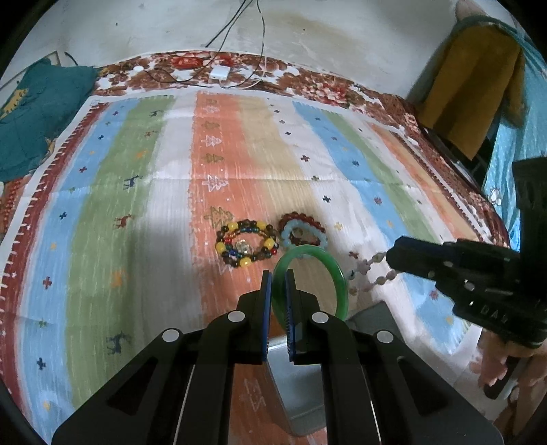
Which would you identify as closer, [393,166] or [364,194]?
[364,194]

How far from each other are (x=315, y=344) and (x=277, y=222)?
0.821 feet

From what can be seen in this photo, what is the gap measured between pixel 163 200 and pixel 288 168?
0.783 ft

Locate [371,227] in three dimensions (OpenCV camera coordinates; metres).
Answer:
(0.174, 0.002, 0.362)

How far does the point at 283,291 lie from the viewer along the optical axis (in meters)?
0.116

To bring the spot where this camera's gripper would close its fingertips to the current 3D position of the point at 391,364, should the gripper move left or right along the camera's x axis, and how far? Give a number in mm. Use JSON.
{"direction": "right", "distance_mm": 37}

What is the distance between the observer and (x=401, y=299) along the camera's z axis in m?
0.279

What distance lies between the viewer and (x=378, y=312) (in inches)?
7.68

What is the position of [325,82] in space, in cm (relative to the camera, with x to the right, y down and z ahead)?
(22.6, -67.8, 80.5)

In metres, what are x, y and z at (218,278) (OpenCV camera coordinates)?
(-0.070, 0.061, 0.236)

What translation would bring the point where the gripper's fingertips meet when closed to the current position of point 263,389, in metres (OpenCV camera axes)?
(-0.015, 0.134, 0.039)

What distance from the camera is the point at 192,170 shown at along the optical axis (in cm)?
32.7

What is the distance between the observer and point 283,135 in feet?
1.564

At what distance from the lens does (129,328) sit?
16.4 cm

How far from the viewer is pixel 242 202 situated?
0.317 metres

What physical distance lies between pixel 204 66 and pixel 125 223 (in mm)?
771

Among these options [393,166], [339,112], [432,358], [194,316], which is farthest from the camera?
[339,112]

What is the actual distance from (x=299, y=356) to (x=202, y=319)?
170mm

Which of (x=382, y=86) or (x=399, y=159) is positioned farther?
(x=382, y=86)

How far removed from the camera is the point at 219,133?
1.361ft

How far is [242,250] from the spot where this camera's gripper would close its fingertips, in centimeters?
14.5

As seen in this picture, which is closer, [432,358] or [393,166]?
[432,358]

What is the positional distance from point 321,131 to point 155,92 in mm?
533

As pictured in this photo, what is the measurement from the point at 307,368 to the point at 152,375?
197mm

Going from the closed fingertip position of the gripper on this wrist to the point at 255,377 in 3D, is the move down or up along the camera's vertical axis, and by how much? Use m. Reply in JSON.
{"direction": "down", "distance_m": 0.123}

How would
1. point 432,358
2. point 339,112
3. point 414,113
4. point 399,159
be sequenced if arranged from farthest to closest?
point 414,113 > point 339,112 > point 399,159 > point 432,358

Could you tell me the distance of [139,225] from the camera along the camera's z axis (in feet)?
0.793
